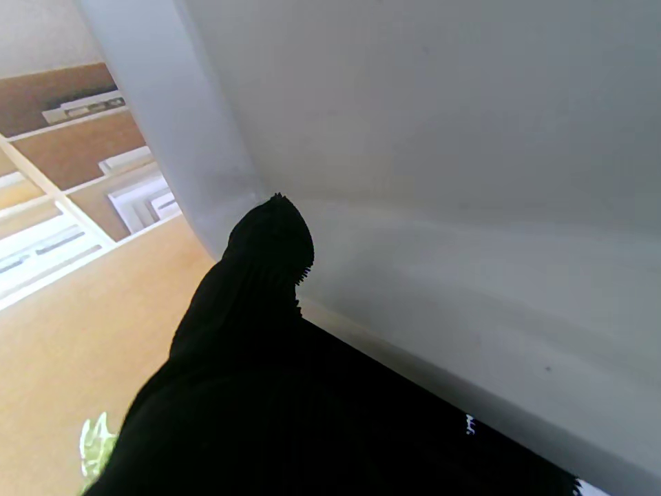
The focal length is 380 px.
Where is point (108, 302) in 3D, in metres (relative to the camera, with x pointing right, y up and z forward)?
(-0.137, -0.034, 0.235)

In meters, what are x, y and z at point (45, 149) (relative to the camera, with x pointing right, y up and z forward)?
(-0.166, 0.058, 0.222)

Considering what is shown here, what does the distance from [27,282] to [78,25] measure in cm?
16.4

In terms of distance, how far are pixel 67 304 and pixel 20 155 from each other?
0.087 meters

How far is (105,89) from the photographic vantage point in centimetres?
24.9

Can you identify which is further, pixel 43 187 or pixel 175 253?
pixel 175 253

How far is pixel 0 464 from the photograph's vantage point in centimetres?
19.3

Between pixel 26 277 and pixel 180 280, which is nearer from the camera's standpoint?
pixel 26 277

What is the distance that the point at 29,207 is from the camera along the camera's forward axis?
8.42 inches

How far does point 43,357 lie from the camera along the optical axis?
0.210m

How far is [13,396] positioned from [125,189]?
0.132 m

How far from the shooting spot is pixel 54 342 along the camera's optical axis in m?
0.214

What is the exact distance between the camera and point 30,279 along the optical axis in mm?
210

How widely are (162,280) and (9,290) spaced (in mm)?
80

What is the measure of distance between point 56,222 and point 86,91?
8.7 cm

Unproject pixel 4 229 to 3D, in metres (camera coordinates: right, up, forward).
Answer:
(-0.176, 0.010, 0.205)

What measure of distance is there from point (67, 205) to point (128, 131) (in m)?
0.064

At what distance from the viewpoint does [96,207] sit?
236mm

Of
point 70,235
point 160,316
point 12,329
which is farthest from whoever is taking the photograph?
point 160,316

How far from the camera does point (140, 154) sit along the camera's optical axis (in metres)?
0.260

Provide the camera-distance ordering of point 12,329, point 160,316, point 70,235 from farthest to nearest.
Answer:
1. point 160,316
2. point 70,235
3. point 12,329

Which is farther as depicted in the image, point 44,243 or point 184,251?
point 184,251

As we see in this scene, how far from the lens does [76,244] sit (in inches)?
8.94
